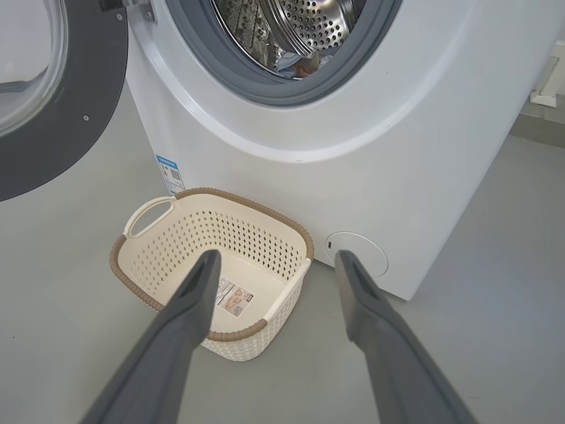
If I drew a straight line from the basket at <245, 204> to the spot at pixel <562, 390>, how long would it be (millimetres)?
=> About 527 millimetres.
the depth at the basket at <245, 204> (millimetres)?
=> The camera is 488 millimetres from the basket at <245, 204>.
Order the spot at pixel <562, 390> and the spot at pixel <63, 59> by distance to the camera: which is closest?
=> Pretty sure it's the spot at pixel <63, 59>.
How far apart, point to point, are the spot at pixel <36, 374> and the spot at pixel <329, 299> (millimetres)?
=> 474 millimetres or so.
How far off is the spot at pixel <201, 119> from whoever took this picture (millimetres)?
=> Close to 454 millimetres.
